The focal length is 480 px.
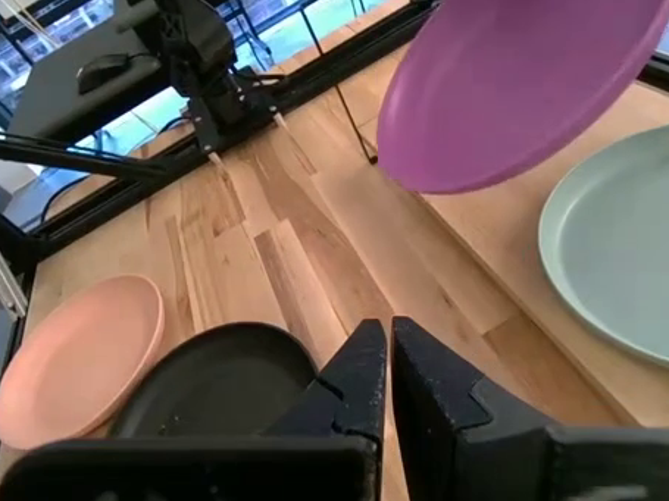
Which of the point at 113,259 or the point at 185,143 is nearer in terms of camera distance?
the point at 113,259

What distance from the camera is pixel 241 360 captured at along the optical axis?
1.344 feet

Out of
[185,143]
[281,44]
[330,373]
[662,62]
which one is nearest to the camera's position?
[330,373]

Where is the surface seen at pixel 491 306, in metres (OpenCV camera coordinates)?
(0.120, 0.043, 0.360)

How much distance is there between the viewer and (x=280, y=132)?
0.67 meters

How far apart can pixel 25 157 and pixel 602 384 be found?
2.247ft

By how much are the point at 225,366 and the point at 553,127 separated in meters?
0.32

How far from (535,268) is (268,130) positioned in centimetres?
47.6

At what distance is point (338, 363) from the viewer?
0.260 ft

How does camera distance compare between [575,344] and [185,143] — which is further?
[185,143]

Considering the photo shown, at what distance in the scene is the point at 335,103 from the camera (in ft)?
2.17

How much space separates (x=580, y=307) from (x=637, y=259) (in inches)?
2.08

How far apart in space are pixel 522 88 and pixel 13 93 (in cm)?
373.7

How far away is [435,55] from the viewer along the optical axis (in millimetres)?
371

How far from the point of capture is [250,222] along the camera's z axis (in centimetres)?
55.6

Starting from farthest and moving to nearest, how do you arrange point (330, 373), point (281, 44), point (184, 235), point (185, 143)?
1. point (281, 44)
2. point (185, 143)
3. point (184, 235)
4. point (330, 373)

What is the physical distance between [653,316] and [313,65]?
1.987 ft

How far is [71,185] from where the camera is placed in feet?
2.68

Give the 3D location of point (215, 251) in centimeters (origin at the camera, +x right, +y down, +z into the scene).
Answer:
(-13.5, 0.2, 54.6)

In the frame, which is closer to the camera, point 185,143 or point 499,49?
point 499,49

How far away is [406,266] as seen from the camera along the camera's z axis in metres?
0.42

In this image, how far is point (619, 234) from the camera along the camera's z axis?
30.5 cm

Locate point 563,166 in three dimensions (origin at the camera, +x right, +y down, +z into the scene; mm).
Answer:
(177, -65, 366)
